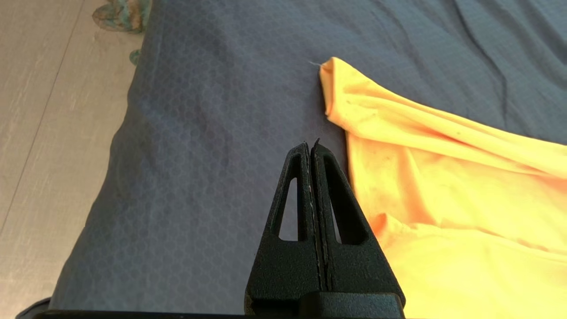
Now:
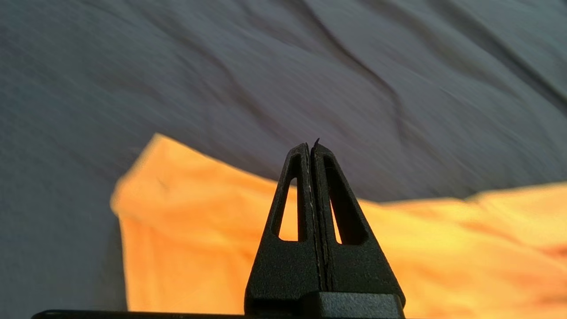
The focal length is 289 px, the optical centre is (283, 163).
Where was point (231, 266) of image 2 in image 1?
[401, 163]
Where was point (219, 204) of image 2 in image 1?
[399, 117]
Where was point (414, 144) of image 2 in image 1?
[513, 121]
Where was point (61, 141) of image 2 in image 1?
[305, 47]
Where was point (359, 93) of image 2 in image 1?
[480, 72]
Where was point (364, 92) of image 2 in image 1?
[483, 73]
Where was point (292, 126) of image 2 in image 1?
[439, 81]
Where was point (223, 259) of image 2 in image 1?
[397, 157]
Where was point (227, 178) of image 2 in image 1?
[403, 102]
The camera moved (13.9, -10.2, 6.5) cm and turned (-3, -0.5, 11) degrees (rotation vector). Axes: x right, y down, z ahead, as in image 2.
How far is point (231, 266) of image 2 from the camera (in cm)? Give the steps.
In image 1: (401, 163)
Lens distortion: small
With the camera's turn undone = (401, 163) rotated by (3, 0.5, -11) degrees = (401, 125)
Disparity in x = 401 − 231 = 170 px
Pixels from centre = 401 − 283 = 118 px
Depth = (focal length × move right − pixels from centre × move ahead) / disparity = (289 × 13.9 − 118 × 6.5) / 170 = (4017.1 − 767) / 170 = 3250.1 / 170 = 19.1 cm
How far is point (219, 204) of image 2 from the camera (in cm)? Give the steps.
In image 1: (399, 117)
Lens distortion: small
With the camera's turn undone = (399, 117) rotated by (3, 0.5, -11) degrees = (391, 79)
Disparity in x = 391 − 219 = 172 px
Pixels from centre = 391 − 283 = 108 px
Depth = (focal length × move right − pixels from centre × move ahead) / disparity = (289 × 13.9 − 108 × 6.5) / 172 = (4017.1 − 702) / 172 = 3315.1 / 172 = 19.3 cm
